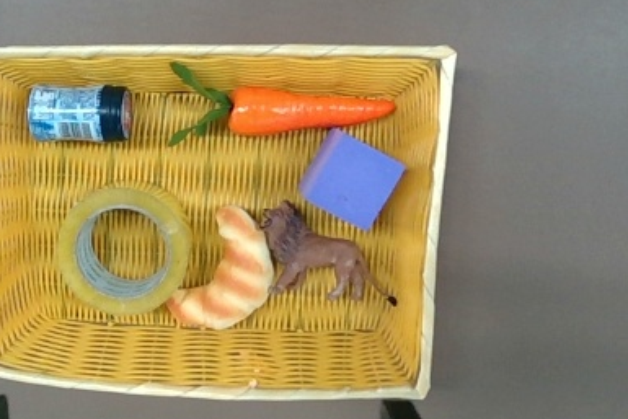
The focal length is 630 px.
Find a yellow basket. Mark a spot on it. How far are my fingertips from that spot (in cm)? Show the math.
Where the fingertips would meet: pixel (200, 414), depth ≈ 16.4 cm
Yellow basket: pixel (305, 346), depth ≈ 56.9 cm
Forward = object depth - fingertip depth = 56.9 - 16.4 = 40.5 cm
Right of the fingertips ≈ 6.8 cm
Down from the fingertips ≈ 8.6 cm
Straight-line distance = √(forward² + right² + down²) = √(40.5² + 6.8² + 8.6²) = 42.0 cm
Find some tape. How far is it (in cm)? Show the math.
Location: (116, 295)
Opposite edges: (57, 249), (190, 249)
Span in the image = 190 - 57 = 133 px
Actual span ≈ 11.1 cm
Depth = focal length · actual span / span in the image = 630 · 11.1 / 133 = 52.6 cm
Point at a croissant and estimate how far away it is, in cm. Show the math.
Location: (240, 287)
Opposite edges: (202, 325), (257, 227)
Span in the image = √((257 - 202)² + (325 - 227)²) = 112 px
Actual span ≈ 10.2 cm
Depth = focal length · actual span / span in the image = 630 · 10.2 / 112 = 57.4 cm
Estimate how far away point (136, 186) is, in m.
0.568
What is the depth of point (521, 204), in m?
0.564
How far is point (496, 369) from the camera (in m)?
0.585
